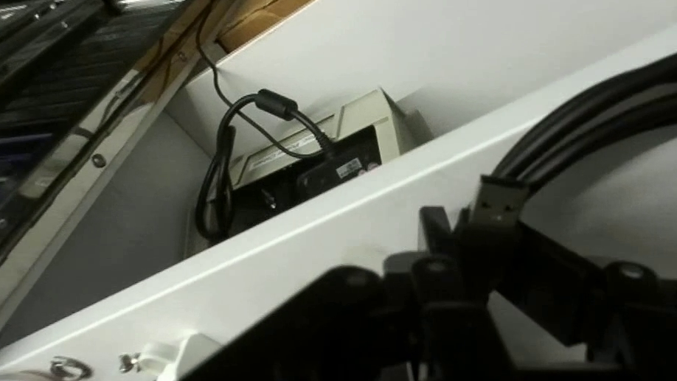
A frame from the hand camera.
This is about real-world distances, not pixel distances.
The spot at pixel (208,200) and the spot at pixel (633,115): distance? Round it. 16 inches
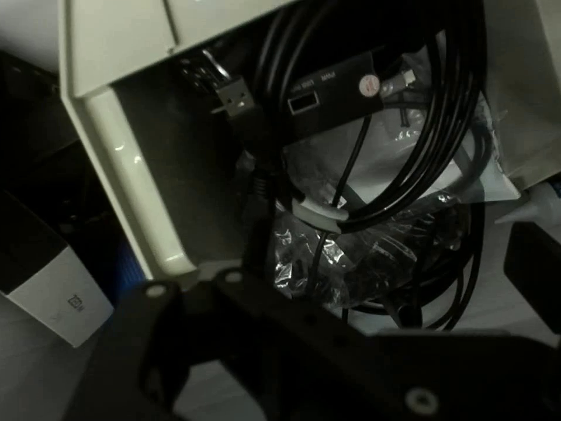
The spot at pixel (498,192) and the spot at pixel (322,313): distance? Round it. 10 inches
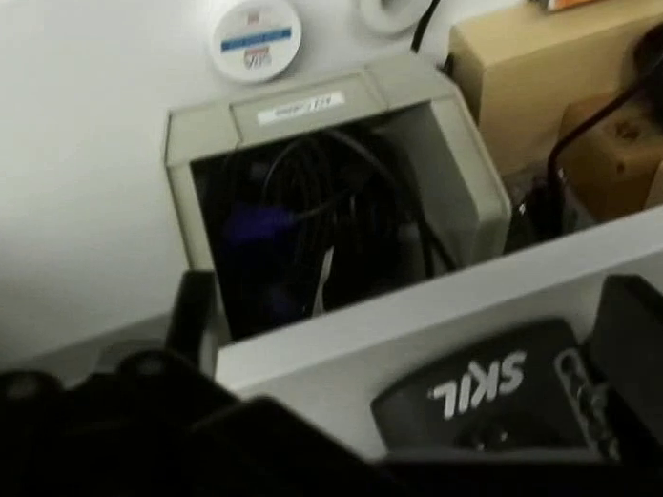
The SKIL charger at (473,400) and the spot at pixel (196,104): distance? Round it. 12 inches
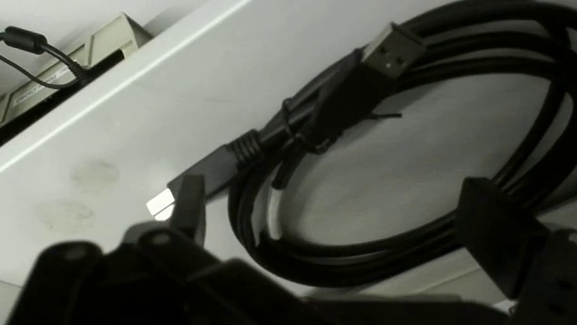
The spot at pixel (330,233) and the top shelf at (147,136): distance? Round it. 4 inches
